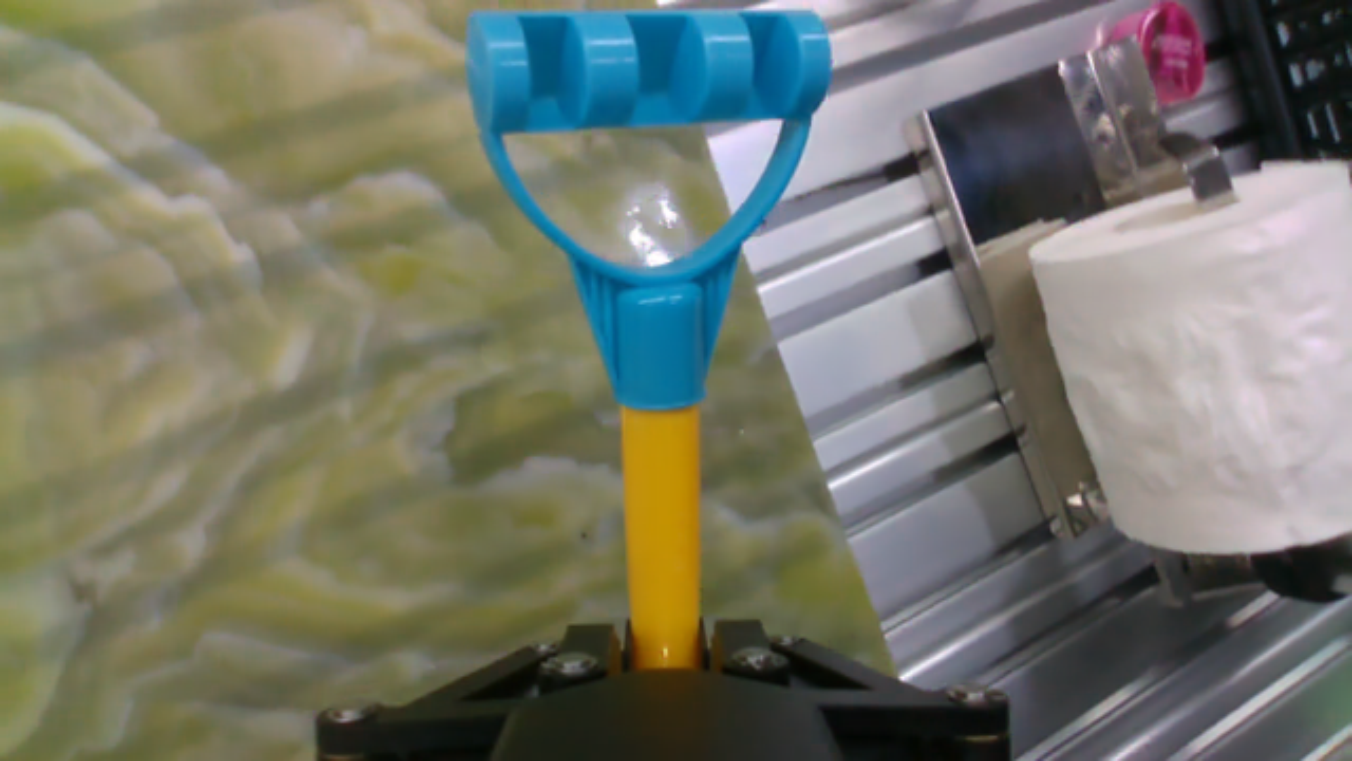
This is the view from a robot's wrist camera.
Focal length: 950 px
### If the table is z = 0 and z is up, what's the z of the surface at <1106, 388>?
6.5 cm

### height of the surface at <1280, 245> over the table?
11.6 cm

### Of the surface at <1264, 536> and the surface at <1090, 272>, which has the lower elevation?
The surface at <1090, 272>

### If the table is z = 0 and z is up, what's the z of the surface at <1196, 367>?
9.5 cm

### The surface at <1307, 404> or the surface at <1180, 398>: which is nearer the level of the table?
The surface at <1180, 398>

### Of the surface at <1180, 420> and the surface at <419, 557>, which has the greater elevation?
The surface at <1180, 420>

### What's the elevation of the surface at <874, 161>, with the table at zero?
0.0 cm

